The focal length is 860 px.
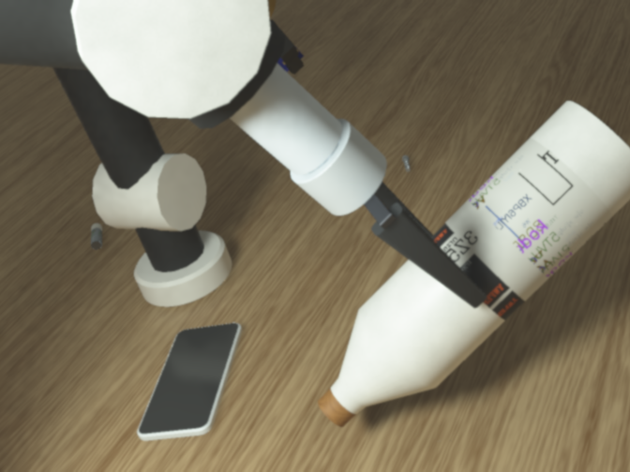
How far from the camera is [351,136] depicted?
22.86 inches

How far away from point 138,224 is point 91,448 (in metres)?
0.247

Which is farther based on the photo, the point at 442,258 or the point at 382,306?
the point at 382,306

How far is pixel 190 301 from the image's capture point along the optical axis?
97.0 cm

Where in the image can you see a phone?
(191,383)

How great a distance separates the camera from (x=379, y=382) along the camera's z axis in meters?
0.666

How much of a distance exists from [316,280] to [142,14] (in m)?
0.516

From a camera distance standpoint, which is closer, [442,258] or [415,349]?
[442,258]

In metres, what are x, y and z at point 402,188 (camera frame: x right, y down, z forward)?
(0.109, -0.059, 1.062)

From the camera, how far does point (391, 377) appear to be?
0.660 m

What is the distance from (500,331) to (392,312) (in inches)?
7.10

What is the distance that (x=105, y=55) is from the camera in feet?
1.542

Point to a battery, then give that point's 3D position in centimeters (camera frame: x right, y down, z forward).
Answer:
(97, 236), at (-29.0, 0.1, 114.7)

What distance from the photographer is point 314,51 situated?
156.1 cm

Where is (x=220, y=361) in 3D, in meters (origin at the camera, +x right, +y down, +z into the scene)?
(-0.094, 0.125, 0.858)

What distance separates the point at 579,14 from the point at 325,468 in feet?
3.143

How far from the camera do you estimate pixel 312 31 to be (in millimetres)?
1657

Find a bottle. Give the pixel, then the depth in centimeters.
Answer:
(493, 254), 63.4 centimeters

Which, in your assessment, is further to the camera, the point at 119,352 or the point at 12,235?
the point at 12,235

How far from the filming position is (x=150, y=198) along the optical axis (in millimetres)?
903
